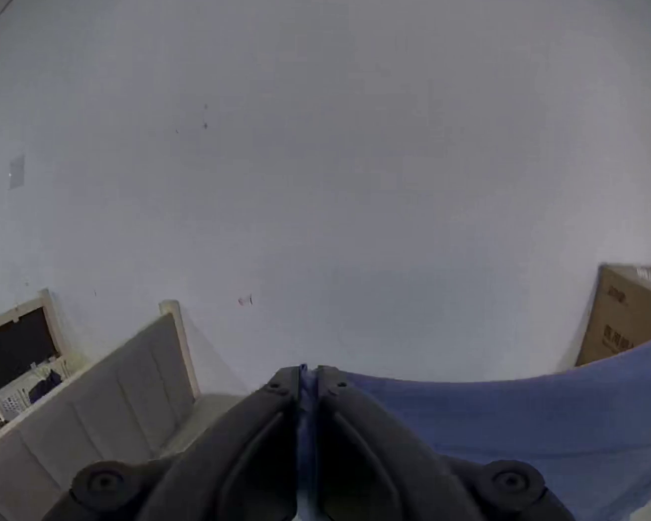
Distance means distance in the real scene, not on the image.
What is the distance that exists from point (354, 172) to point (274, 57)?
1.333ft

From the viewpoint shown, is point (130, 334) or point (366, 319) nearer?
point (366, 319)

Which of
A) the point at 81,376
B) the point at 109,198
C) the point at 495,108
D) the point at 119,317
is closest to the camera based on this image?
the point at 81,376

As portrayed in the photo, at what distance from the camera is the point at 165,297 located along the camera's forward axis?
2.913ft

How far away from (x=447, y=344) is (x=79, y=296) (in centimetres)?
151.9

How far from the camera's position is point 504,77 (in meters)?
0.59

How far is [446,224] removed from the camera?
729mm

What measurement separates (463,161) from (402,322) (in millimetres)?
491

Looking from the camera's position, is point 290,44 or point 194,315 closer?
point 290,44

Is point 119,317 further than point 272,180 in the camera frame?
Yes

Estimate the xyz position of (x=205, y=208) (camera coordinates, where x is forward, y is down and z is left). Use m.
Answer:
(0.790, -0.158, 0.360)

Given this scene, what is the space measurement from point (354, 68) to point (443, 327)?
78.6cm

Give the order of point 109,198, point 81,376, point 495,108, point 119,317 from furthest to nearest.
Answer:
1. point 119,317
2. point 109,198
3. point 495,108
4. point 81,376

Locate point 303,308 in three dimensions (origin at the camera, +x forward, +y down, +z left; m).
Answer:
(0.837, 0.144, 0.064)

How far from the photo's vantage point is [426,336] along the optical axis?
0.82 m

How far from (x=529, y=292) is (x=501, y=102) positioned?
575 millimetres

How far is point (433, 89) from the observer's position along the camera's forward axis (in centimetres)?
63.5

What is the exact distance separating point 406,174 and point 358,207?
0.519 feet

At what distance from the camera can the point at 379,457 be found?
58 mm

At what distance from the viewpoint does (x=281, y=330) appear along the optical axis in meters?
0.86

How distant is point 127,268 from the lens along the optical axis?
0.88 metres

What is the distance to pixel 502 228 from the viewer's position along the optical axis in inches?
28.02

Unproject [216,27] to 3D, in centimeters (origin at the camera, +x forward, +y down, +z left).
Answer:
(63.1, -72.3, 32.5)
